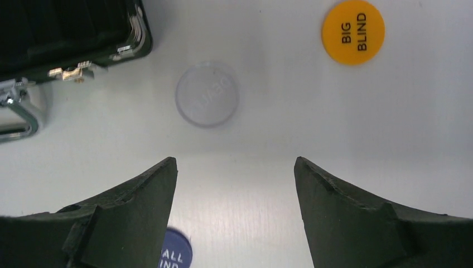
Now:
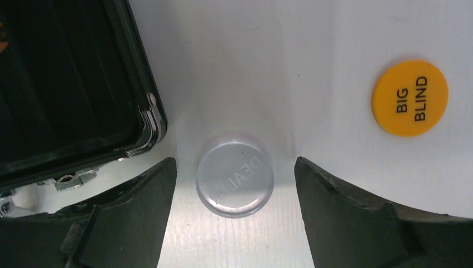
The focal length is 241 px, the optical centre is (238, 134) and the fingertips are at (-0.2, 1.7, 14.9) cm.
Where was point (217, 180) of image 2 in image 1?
[192, 97]
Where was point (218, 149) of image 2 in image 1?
[194, 70]
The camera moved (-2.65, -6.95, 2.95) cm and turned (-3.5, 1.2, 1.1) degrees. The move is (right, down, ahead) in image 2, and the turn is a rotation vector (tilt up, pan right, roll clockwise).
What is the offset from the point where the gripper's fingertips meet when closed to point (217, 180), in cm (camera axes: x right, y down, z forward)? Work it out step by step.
In image 1: (192, 97)
Lens distortion: small
Without the rotation = (192, 97) rotated by (3.5, -1.2, -1.1) degrees = (185, 83)
Disparity in y = 83 - 180 = -97 px
Pixels from centre = 83 - 134 = -51 px
Depth = (focal length * move down - pixels from centre * move ahead) / disparity = (241 * (-6.95) - (-51) * 2.95) / (-97) = (-1674.95 - (-150.45)) / (-97) = -1524.5 / (-97) = 15.7 cm
Right of the camera = (x - centre x) * depth / focal length = (217 - 238) * 15.7 / 241 = -1.4 cm
Down from the camera = (y - centre y) * depth / focal length = (180 - 134) * 15.7 / 241 = 3.0 cm
From the fingertips = (right, down, depth) - fingertips = (-1.4, 3.0, 15.7) - (-0.2, 1.7, 14.9) = (-1.2, 1.3, 0.8) cm
Between the fingers? maybe
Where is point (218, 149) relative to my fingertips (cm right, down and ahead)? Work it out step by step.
In image 1: (194, 70)
Lens distortion: small
Without the rotation = (194, 70) rotated by (3.5, -1.2, -1.1) degrees = (187, 55)
Disparity in y = 55 - 149 = -94 px
Pixels from centre = 55 - 134 = -79 px
Depth = (focal length * move down - pixels from centre * move ahead) / disparity = (241 * (-6.95) - (-79) * 2.95) / (-94) = (-1674.95 - (-233.05)) / (-94) = -1441.9 / (-94) = 15.3 cm
Right of the camera = (x - centre x) * depth / focal length = (218 - 238) * 15.3 / 241 = -1.3 cm
Down from the camera = (y - centre y) * depth / focal length = (149 - 134) * 15.3 / 241 = 1.0 cm
From the fingertips = (right, down, depth) - fingertips = (-1.3, 1.0, 15.3) - (-0.2, 1.7, 14.9) = (-1.1, -0.7, 0.4) cm
Between the fingers? maybe
